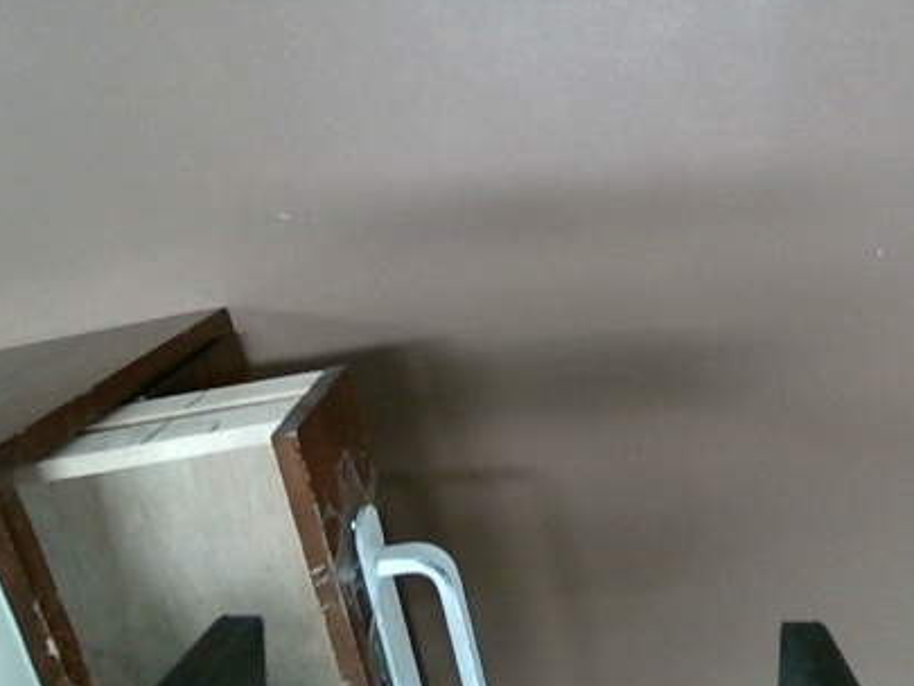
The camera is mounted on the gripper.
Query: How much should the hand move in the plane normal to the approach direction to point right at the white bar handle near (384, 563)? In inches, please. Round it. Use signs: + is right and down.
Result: [-3, 3]
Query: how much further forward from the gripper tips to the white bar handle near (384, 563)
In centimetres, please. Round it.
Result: 19
